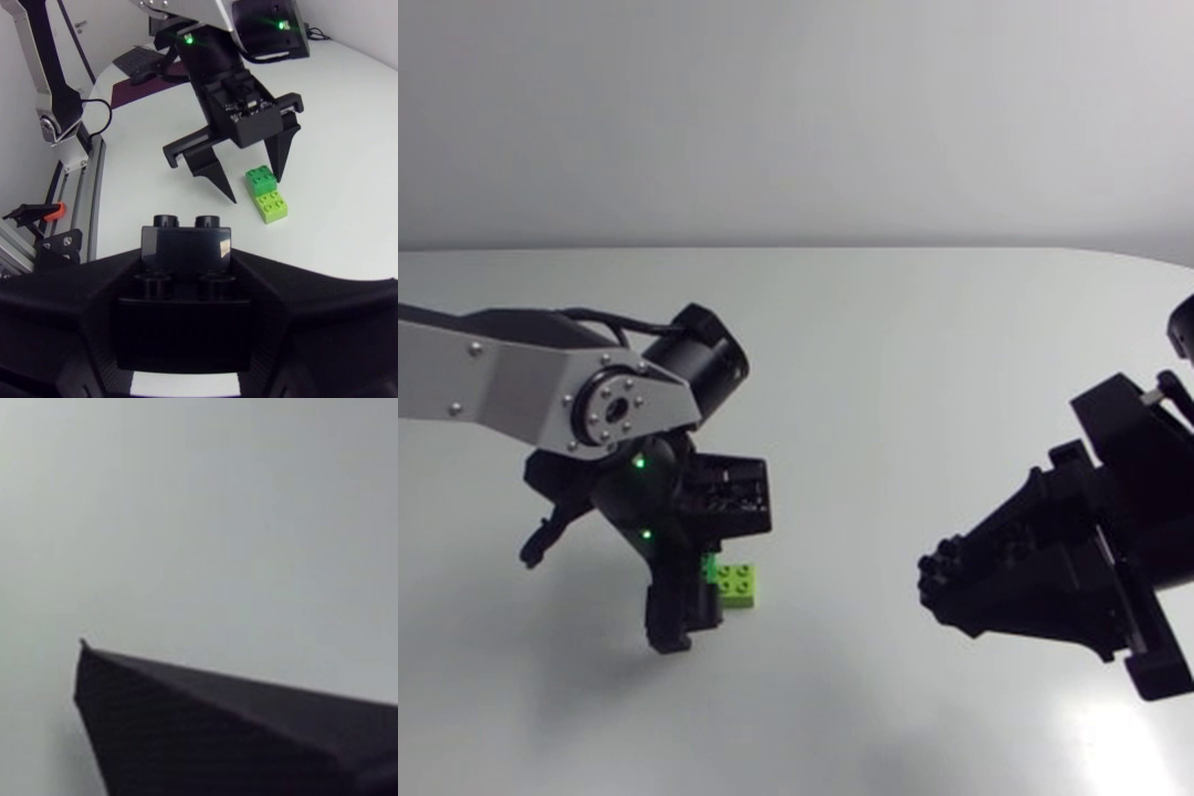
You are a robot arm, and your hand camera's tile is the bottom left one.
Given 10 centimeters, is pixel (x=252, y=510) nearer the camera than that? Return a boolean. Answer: False
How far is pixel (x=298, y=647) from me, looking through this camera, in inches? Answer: 6.6 inches.
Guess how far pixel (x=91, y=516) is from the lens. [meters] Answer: 0.144 meters.
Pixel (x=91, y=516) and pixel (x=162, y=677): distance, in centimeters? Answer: 6.3 centimeters.
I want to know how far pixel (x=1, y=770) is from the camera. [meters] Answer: 0.143 meters.
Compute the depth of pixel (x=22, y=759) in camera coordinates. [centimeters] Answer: 14.4 centimeters.
